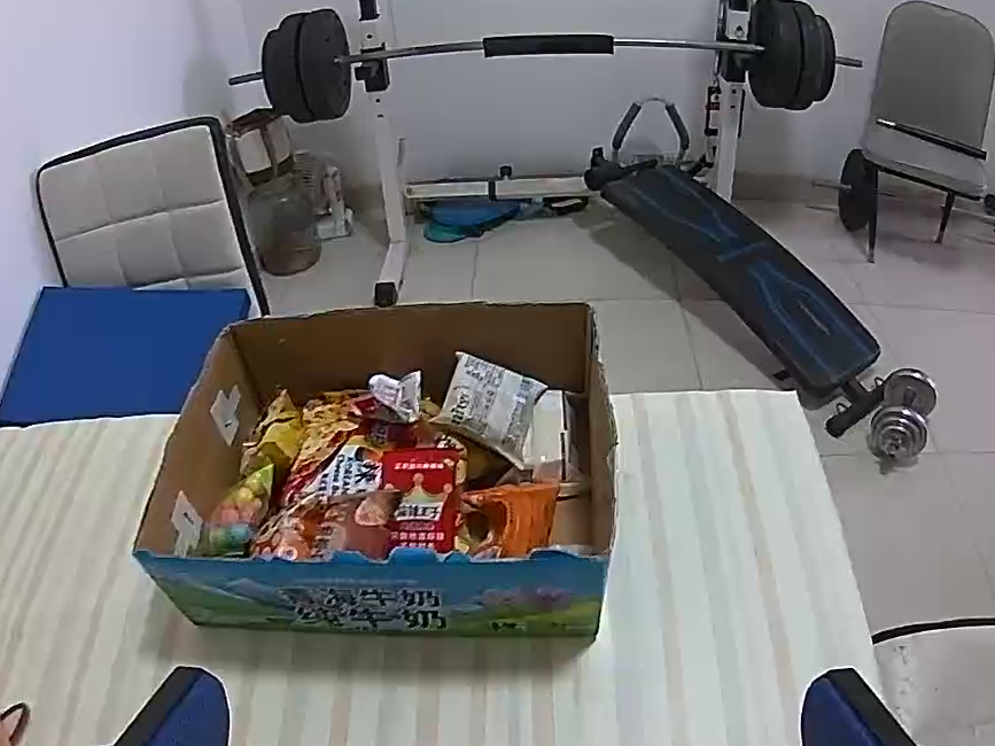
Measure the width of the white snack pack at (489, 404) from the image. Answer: Around 7.1 cm across.
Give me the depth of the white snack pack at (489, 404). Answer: 56.6 cm or so.
